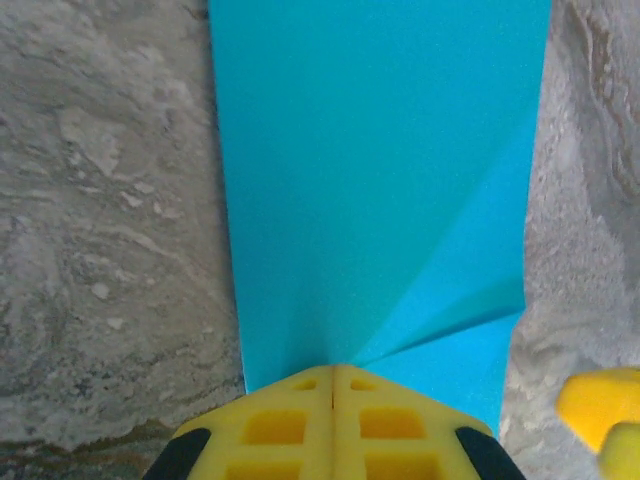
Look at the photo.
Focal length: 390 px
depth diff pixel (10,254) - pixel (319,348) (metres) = -0.03
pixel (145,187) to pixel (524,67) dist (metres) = 0.10
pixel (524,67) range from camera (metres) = 0.11
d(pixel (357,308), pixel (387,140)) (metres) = 0.04
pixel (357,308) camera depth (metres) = 0.10
